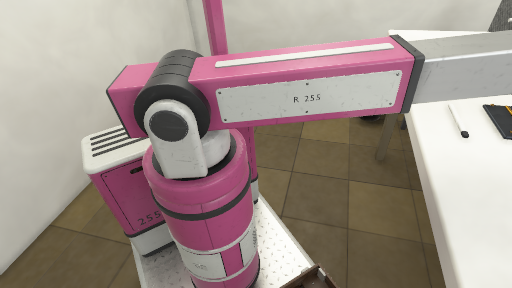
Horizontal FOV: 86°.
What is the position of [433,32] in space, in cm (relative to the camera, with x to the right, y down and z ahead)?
(78.9, -49.6, 121.8)

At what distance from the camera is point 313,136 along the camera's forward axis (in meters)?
1.849

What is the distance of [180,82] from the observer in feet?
1.379

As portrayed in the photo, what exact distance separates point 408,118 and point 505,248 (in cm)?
41.2

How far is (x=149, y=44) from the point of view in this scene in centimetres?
200.7

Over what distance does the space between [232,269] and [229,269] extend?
0.010 metres

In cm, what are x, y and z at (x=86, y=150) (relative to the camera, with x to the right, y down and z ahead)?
(-46.5, 1.8, 75.1)

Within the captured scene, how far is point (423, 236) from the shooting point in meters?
1.246

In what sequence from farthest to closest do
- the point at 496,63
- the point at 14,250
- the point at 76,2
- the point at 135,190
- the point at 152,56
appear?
the point at 152,56, the point at 76,2, the point at 14,250, the point at 135,190, the point at 496,63

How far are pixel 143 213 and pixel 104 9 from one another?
1348mm

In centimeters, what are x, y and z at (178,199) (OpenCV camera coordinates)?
(-14.7, 10.6, 52.1)

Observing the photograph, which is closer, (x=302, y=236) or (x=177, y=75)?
(x=177, y=75)

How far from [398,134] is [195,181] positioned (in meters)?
1.678

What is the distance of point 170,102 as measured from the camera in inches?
16.23

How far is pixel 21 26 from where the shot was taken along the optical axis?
1.184m

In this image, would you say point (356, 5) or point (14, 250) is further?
point (356, 5)

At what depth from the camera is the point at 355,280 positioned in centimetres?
111.7

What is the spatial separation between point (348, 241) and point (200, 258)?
829mm

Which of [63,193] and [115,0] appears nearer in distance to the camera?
[63,193]

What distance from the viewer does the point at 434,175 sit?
1.903ft

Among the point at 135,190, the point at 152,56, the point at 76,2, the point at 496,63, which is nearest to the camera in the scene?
the point at 496,63

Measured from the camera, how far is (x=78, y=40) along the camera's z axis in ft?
4.767

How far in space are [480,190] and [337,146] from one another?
3.997 feet
